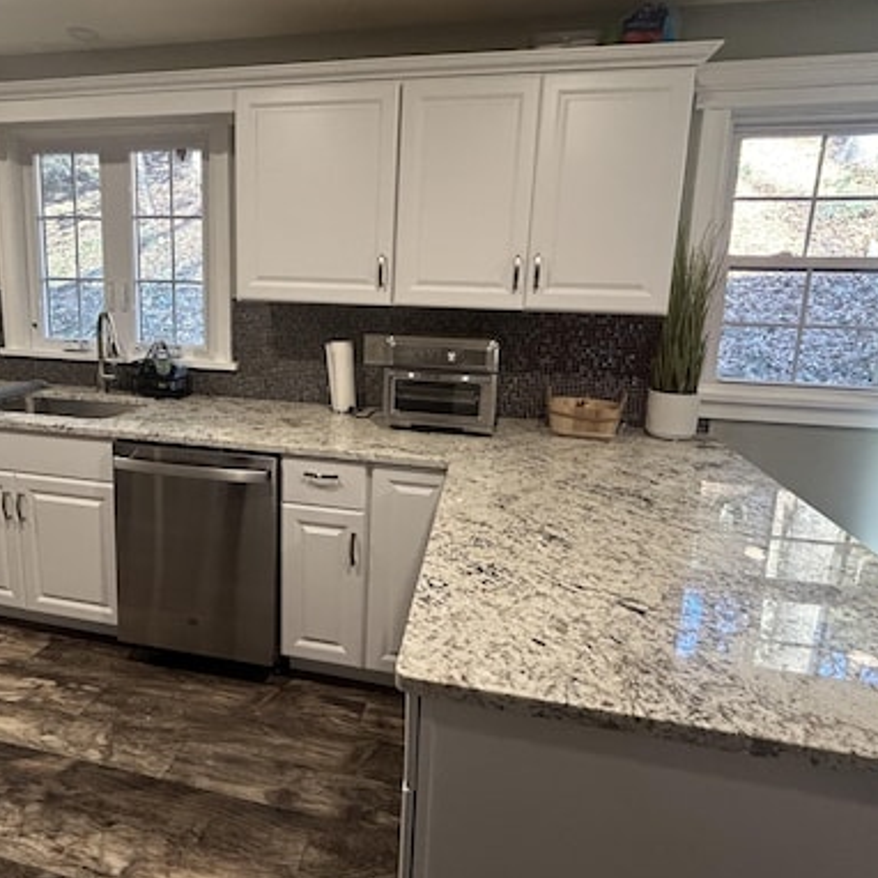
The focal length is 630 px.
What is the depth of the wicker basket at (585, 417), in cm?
227.4
